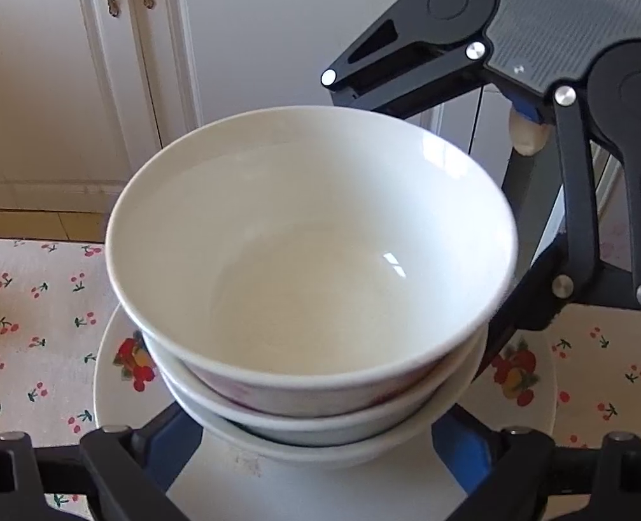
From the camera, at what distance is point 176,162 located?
0.137 m

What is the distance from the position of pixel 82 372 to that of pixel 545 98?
0.793 feet

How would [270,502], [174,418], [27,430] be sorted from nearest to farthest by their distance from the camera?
1. [174,418]
2. [270,502]
3. [27,430]

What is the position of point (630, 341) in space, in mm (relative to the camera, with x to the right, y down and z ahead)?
(179, 44, 228)

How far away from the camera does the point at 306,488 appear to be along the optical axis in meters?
0.171

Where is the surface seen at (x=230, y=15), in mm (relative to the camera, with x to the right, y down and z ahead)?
(-143, -396, 683)

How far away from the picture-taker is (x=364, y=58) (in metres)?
0.188

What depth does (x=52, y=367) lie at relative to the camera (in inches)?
8.67

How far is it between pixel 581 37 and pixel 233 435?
0.165m

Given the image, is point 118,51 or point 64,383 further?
point 118,51

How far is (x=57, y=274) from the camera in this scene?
269 millimetres

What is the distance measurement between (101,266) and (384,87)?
20.1 cm

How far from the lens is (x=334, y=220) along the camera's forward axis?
0.162 metres

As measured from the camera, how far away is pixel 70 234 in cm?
108.3

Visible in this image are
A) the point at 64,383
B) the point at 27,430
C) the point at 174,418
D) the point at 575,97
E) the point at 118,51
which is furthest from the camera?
the point at 118,51

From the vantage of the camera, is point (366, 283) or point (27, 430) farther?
point (27, 430)

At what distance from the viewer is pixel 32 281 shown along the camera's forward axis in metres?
0.265

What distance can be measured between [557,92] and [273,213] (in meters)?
0.105

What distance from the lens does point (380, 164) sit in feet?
0.503

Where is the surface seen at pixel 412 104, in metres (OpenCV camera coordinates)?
(0.036, -0.062, 0.180)

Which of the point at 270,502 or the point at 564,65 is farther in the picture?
the point at 270,502

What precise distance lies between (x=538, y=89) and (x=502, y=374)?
0.376 ft
